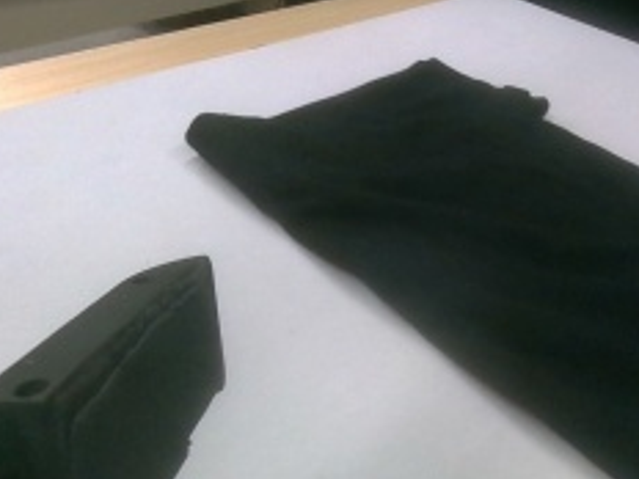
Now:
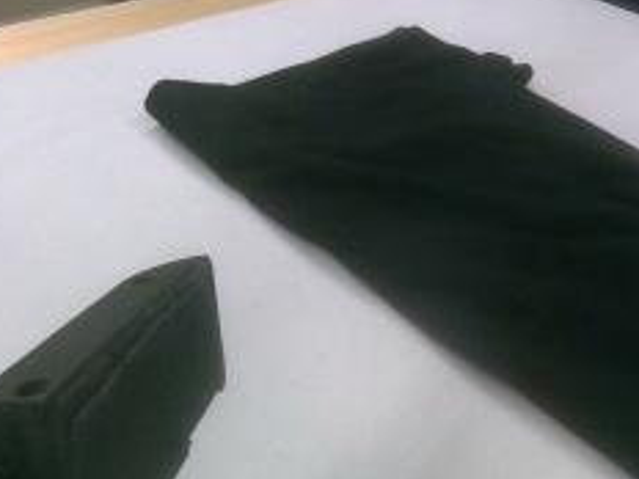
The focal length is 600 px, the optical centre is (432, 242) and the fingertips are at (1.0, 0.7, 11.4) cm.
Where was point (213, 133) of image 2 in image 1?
[250, 165]
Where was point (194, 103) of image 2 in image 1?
[232, 135]
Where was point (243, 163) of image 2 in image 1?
[279, 194]
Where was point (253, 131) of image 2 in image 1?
[287, 163]
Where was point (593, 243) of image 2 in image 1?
[605, 268]
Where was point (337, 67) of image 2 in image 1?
[364, 100]
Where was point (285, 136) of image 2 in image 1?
[317, 167]
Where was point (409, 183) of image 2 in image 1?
[433, 213]
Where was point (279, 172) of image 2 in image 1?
[313, 203]
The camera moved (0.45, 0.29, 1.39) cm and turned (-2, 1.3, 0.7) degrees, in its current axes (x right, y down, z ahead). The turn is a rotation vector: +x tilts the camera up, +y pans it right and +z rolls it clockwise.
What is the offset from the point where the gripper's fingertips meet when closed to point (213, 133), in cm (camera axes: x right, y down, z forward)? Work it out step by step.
Match in image 1: (250, 165)
Lens distortion: small
Without the rotation = (250, 165) rotated by (2, -1.3, -0.7) degrees = (233, 145)
Shift in x = 233 - 213 = 20 px
Pixels from centre = 233 - 432 = -199 px
Depth = (focal length * move right - pixels from centre * move ahead) / shift = (600 * 0.45 - (-199) * 1.39) / 20 = (270 - (-276.61)) / 20 = 546.61 / 20 = 27.3 cm
Right of the camera = (x - centre x) * depth / focal length = (213 - 432) * 27.3 / 600 = -10.0 cm
Down from the camera = (y - centre y) * depth / focal length = (133 - 242) * 27.3 / 600 = -5.0 cm
Offset = (right, down, depth) - fingertips = (-10.0, -5.0, 27.3) - (1.0, 0.7, 11.4) = (-11.0, -5.7, 15.9) cm
Between the fingers? no
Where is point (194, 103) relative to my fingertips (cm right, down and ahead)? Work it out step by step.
Match in image 1: (232, 135)
Lens distortion: small
Without the rotation = (232, 135) rotated by (2, -1.3, -0.7) degrees = (214, 115)
Shift in x = 214 - 194 = 20 px
Pixels from centre = 214 - 432 = -218 px
Depth = (focal length * move right - pixels from centre * move ahead) / shift = (600 * 0.45 - (-218) * 1.39) / 20 = (270 - (-303.02)) / 20 = 573.02 / 20 = 28.7 cm
Right of the camera = (x - centre x) * depth / focal length = (194 - 432) * 28.7 / 600 = -11.4 cm
Down from the camera = (y - centre y) * depth / focal length = (103 - 242) * 28.7 / 600 = -6.6 cm
Offset = (right, down, depth) - fingertips = (-11.4, -6.6, 28.7) - (1.0, 0.7, 11.4) = (-12.4, -7.3, 17.3) cm
Between the fingers? no
